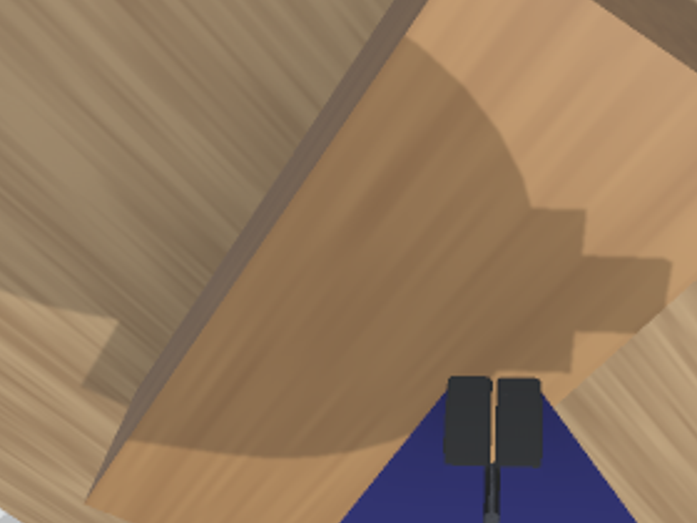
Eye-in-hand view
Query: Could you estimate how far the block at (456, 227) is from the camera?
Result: 12.5 centimetres
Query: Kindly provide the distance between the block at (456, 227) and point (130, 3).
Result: 6.3 centimetres
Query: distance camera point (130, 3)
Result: 14.3 centimetres
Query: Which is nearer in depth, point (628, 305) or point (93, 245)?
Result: point (628, 305)
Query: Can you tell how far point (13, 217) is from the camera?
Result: 17.6 centimetres
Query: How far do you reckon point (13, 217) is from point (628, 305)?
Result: 11.4 centimetres
